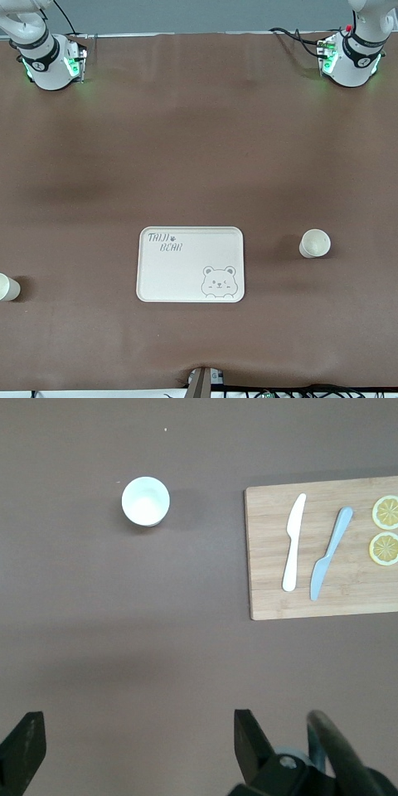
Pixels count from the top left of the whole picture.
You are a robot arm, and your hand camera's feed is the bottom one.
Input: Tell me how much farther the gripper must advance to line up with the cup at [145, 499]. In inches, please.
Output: 16.1 inches
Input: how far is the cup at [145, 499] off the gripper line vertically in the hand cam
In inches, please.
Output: up by 7.1 inches
